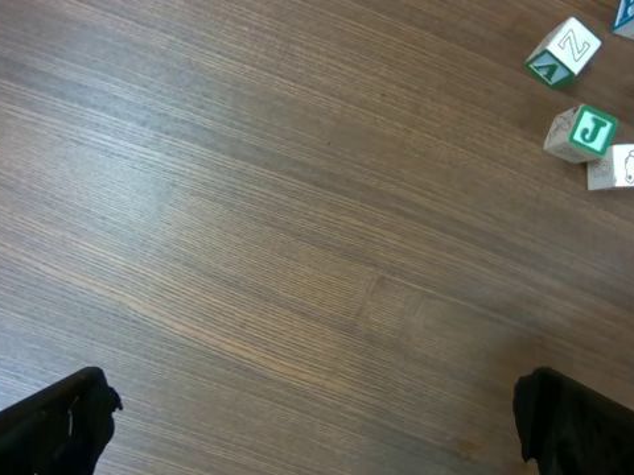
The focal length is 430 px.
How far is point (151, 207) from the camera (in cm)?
31.2
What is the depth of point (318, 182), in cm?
32.1
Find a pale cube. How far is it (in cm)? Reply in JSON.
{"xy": [624, 170], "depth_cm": 30.8}
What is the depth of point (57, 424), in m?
0.08
